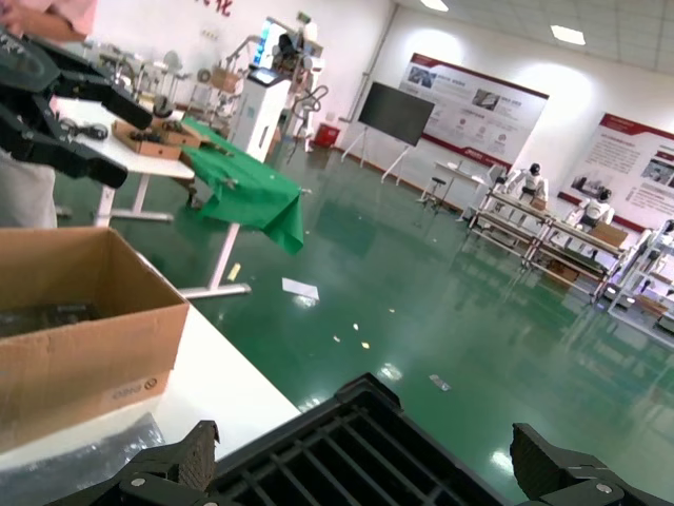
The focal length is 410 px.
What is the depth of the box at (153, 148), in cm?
166.9
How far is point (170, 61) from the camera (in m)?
6.310
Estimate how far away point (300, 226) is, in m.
2.249
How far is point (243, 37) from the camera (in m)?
7.228
